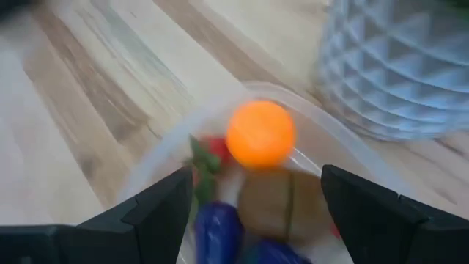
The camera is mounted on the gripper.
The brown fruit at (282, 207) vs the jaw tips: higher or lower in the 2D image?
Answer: lower
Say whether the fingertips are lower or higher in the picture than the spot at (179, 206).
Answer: higher
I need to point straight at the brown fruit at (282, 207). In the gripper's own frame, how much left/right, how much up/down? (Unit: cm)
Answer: right by 1.9, then down by 4.0
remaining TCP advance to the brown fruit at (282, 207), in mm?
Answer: 27
